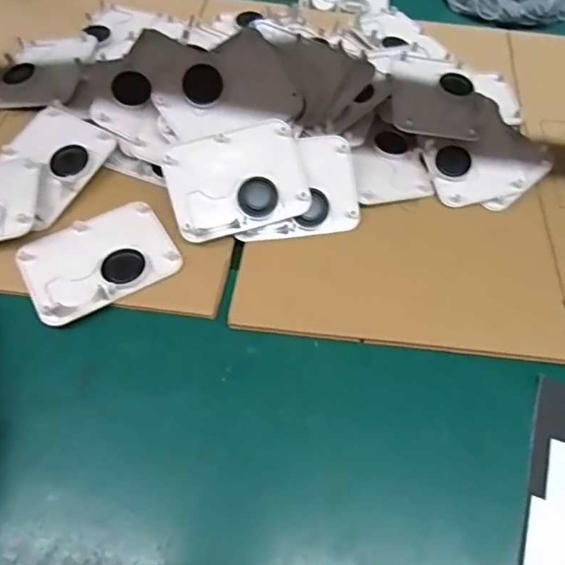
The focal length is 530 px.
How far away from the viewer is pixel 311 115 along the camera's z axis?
1.799 ft

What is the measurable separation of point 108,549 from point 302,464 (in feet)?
0.476

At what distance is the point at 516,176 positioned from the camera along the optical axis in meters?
0.539

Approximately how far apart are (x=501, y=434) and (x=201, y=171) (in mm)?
347

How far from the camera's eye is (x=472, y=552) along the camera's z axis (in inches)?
14.91

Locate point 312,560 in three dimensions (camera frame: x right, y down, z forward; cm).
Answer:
(2.1, 19.4, 38.2)

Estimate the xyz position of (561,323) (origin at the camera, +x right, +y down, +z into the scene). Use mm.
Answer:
(249, 37, 463)

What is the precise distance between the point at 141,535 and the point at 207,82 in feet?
1.289

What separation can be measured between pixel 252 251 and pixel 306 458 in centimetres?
19.4

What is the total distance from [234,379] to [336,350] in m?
0.090

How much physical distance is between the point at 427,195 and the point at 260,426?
0.964 feet

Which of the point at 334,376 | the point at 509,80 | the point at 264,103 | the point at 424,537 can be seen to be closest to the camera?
the point at 424,537

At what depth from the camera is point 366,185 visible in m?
0.538

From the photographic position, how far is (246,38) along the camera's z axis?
0.522 meters

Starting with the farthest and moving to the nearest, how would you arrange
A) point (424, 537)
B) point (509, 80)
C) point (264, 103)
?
1. point (509, 80)
2. point (264, 103)
3. point (424, 537)

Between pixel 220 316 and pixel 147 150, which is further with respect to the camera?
pixel 147 150

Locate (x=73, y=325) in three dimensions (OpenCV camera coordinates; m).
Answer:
(-0.176, 0.036, 0.463)

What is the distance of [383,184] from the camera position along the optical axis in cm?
54.5

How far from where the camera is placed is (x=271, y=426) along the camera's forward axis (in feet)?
1.398

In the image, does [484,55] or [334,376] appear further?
[484,55]

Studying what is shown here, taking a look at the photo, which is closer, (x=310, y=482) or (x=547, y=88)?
(x=310, y=482)

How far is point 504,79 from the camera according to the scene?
64.6 cm

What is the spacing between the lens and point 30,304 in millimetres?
468
